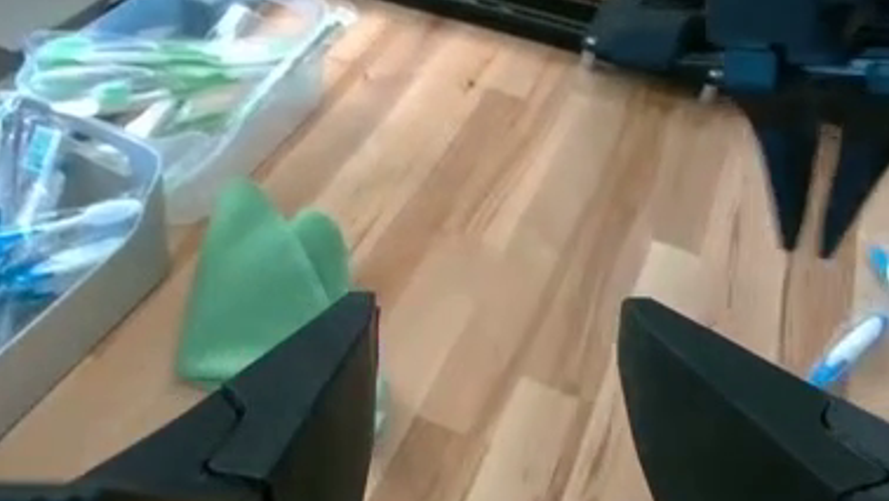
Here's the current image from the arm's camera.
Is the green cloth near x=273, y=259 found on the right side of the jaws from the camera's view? Nope
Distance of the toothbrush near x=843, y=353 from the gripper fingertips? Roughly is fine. 17 inches
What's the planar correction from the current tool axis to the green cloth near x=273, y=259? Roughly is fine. Left 4 inches, down 5 inches
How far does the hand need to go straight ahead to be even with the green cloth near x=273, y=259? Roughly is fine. 13 inches
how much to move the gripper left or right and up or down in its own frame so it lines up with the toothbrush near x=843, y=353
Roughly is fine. Right 9 inches, down 7 inches
